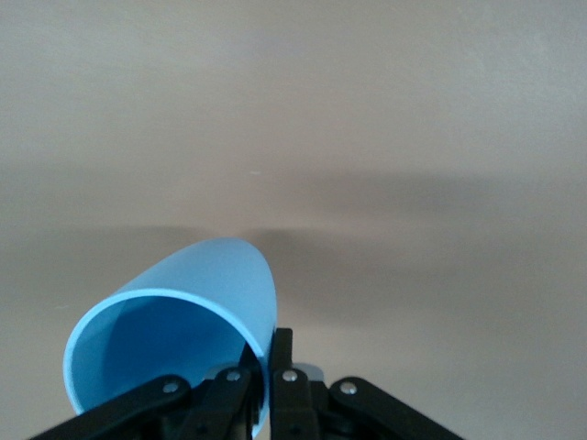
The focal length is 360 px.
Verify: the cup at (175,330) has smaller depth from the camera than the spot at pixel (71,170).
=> yes
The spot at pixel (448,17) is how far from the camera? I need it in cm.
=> It's roughly 24.4 cm from the lens.
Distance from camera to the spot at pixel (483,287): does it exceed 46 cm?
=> no
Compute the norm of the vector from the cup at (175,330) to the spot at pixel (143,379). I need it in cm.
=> They're about 3.5 cm apart.
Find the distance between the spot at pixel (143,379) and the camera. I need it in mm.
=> The depth is 162 mm.
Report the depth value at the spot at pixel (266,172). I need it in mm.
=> The camera is 270 mm from the spot at pixel (266,172).
